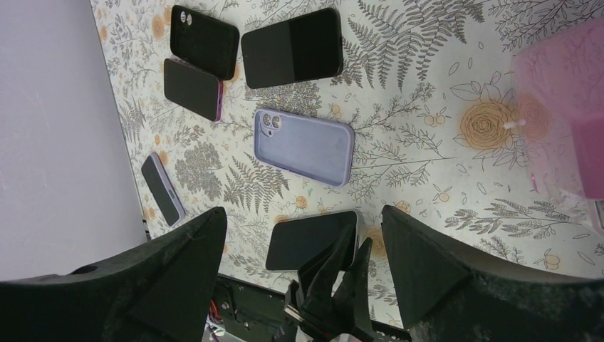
Is the lilac soft case seen at 303,144 within reach for the gripper fingertips if they can only go 0.38 metres in a straight line? (Y/N)
=> Y
Judging by the image, which way, down or up, should the lilac soft case seen at 303,144 go to reach the shiny black phone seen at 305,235?
=> down
Would the fingertips undershoot the level of the shiny black phone were the gripper moved 0.06 metres forward along its axis? (Y/N)
=> Y
